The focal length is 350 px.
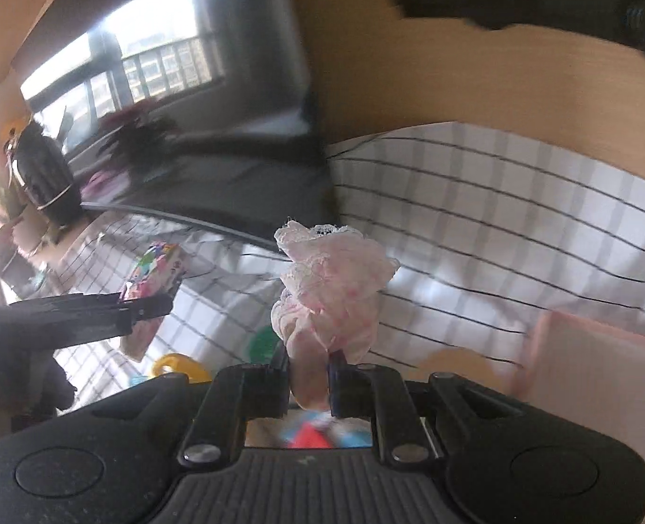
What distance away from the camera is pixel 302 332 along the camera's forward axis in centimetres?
11.3

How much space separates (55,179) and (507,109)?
3.102ft

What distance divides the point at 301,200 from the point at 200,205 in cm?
18.8

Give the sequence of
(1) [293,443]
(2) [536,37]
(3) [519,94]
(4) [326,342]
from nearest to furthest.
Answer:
(4) [326,342]
(2) [536,37]
(3) [519,94]
(1) [293,443]

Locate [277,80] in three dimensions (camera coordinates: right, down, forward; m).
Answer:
(-0.033, -0.141, 0.245)

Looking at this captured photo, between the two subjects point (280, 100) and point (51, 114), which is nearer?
point (280, 100)

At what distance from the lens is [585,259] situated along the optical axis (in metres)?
0.30

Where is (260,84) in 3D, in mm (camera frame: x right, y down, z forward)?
(-49, -144, 257)

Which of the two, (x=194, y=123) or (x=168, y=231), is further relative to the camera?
(x=168, y=231)

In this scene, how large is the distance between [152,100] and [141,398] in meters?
0.38

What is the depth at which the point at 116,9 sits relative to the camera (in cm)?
25.2

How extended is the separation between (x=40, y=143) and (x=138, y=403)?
35.66 inches

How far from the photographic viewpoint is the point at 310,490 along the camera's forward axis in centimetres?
4.7

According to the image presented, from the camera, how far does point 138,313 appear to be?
251 mm

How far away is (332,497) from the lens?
45 mm

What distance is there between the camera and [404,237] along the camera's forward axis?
41.3cm

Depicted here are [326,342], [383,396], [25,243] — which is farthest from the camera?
[25,243]

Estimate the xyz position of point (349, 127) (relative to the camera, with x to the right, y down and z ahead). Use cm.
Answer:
(3.4, -16.2, 40.2)

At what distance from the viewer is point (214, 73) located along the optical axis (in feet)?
0.88

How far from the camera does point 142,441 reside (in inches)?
2.07

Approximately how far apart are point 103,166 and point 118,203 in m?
0.10

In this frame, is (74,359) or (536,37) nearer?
(536,37)

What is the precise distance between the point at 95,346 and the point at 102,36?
0.51 meters
